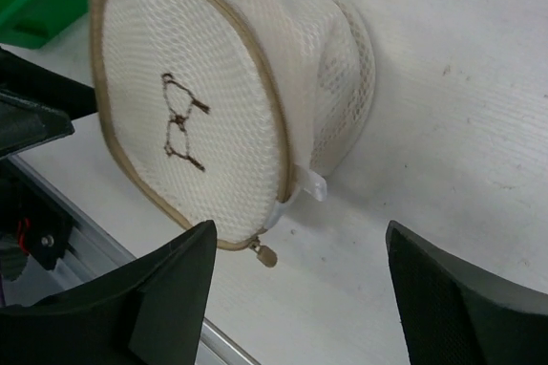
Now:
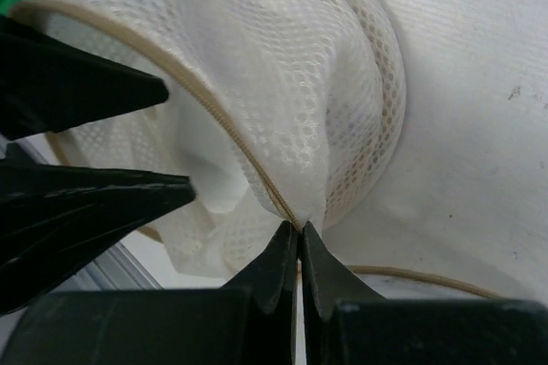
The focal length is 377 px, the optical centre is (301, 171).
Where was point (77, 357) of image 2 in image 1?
on the gripper
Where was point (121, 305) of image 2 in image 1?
on the gripper
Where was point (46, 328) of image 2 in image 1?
on the gripper
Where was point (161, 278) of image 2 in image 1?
hidden
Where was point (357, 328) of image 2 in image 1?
on the gripper
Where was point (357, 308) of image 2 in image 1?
on the gripper
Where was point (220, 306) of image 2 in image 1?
on the gripper
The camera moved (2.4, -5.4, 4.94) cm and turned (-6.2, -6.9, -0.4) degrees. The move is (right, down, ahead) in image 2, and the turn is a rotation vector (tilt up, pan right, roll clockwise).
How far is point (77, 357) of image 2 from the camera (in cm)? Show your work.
Same point in image 1: it moves with the camera, so can't triangulate
Depth by eye ≈ 3.1 cm
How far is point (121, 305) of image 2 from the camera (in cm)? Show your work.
Same point in image 1: it moves with the camera, so can't triangulate
Depth by eye ≈ 3.4 cm
